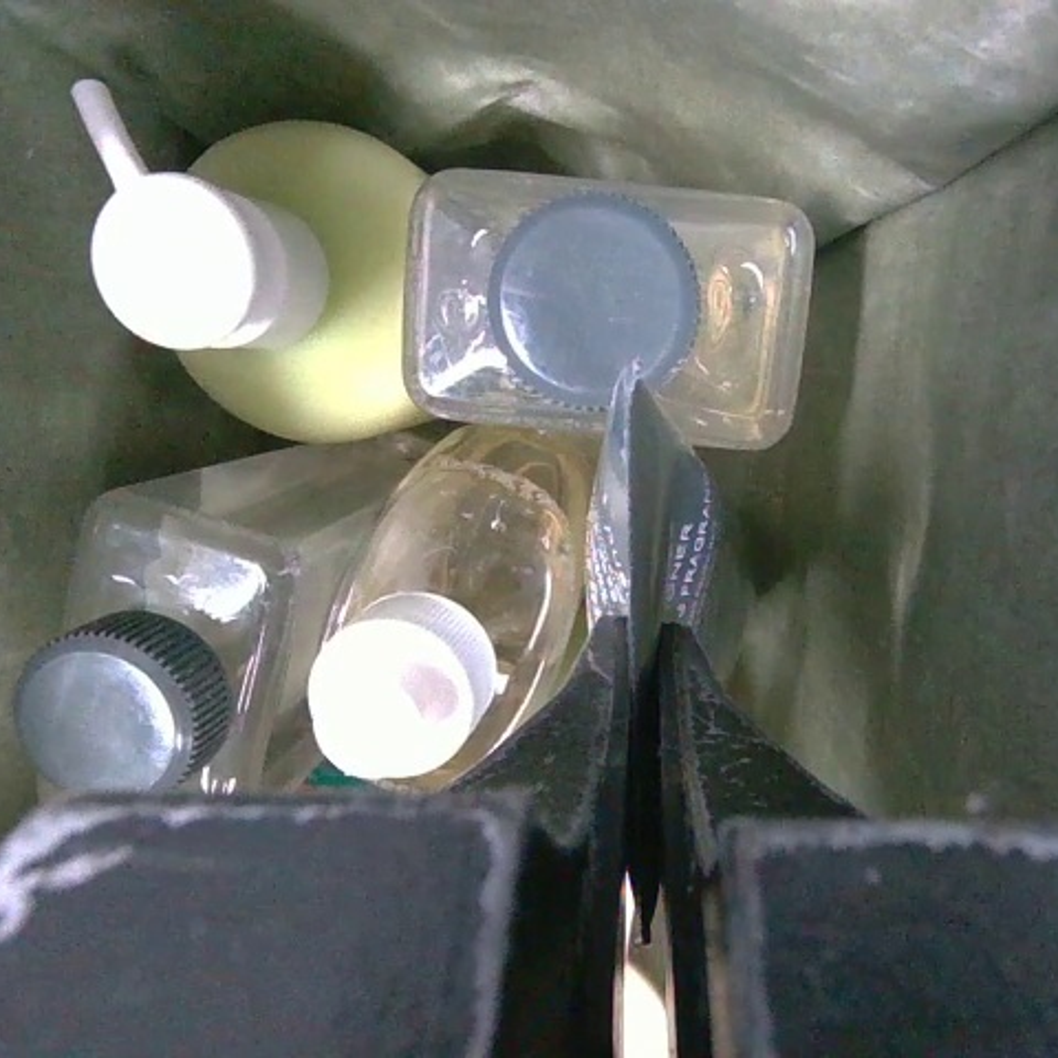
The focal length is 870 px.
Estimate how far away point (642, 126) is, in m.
0.194
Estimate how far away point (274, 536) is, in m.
0.176
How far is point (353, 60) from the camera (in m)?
0.188
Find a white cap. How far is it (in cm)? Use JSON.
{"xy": [404, 677], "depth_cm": 15.1}
